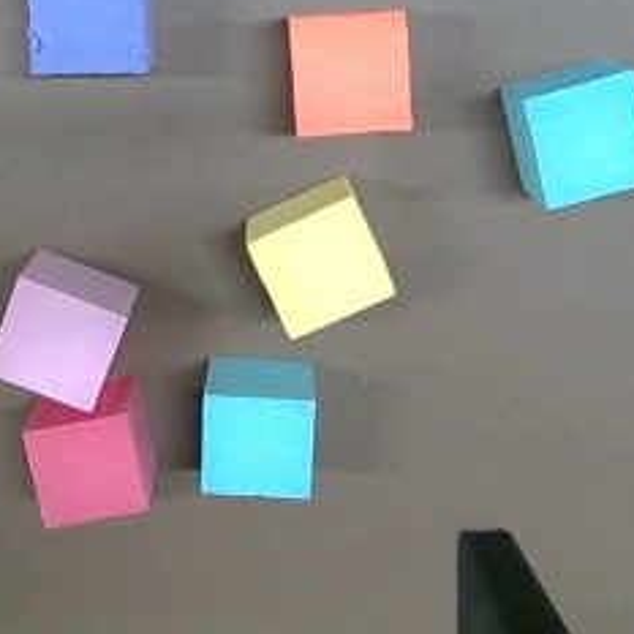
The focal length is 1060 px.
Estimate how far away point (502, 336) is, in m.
0.617
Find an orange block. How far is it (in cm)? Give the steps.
Pixel: (352, 55)
Edges: (347, 12), (354, 131)
Size in the image = √((354 − 347)² + (131 − 12)²) = 119 px
True size ≈ 6.0 cm
Distance from the camera = focal length × true size / size in the image = 1060 × 6.0 / 119 = 53.4 cm
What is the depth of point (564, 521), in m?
0.638
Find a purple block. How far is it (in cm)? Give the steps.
Pixel: (66, 314)
Edges: (36, 393), (85, 266)
Size in the image = √((85 − 36)² + (393 − 266)²) = 136 px
True size ≈ 7.4 cm
Distance from the camera = focal length × true size / size in the image = 1060 × 7.4 / 136 = 57.7 cm
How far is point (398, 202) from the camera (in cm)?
60.4
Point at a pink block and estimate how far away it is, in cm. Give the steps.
Pixel: (91, 458)
Edges: (31, 464), (151, 440)
Size in the image = √((151 − 31)² + (464 − 440)²) = 122 px
True size ≈ 6.8 cm
Distance from the camera = focal length × true size / size in the image = 1060 × 6.8 / 122 = 59.1 cm
